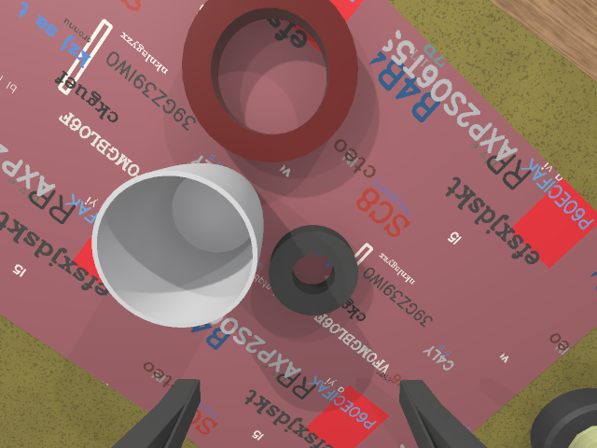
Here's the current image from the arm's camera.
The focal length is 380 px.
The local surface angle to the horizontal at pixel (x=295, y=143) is 0 degrees.
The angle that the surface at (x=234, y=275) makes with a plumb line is 3 degrees.
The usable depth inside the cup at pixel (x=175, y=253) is 9.6 cm.
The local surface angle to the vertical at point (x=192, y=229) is 90 degrees.
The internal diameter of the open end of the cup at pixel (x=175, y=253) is 7.8 cm.
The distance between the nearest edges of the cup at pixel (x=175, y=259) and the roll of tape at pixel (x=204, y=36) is 1.1 cm.
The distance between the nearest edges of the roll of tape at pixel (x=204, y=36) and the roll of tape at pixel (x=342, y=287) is 5.3 cm.
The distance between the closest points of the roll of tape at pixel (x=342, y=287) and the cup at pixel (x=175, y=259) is 1.6 cm.
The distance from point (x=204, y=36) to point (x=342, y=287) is 19.5 cm.
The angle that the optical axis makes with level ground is 76 degrees.
